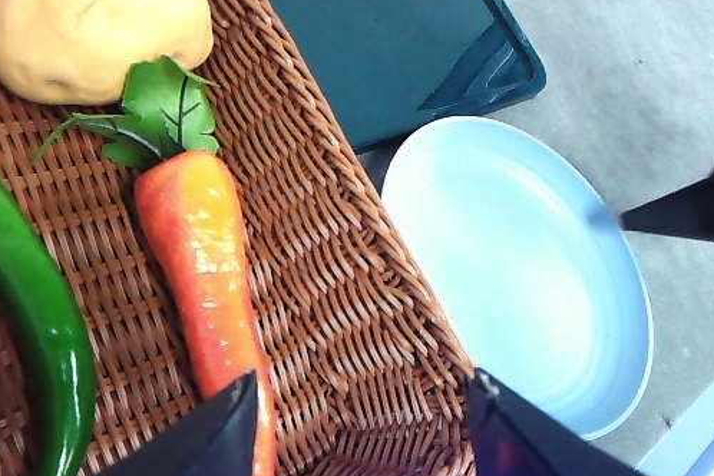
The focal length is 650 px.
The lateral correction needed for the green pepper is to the left.
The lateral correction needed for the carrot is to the left.
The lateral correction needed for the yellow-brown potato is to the left.
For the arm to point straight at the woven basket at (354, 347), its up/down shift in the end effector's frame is 7 cm down.
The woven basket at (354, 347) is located 16 cm from the end effector's fingertips.
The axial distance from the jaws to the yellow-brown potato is 15 cm.
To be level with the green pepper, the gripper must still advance 9 cm.
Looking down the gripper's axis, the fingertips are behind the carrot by 12 cm.
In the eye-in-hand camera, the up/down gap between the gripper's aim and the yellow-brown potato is 7 cm up.
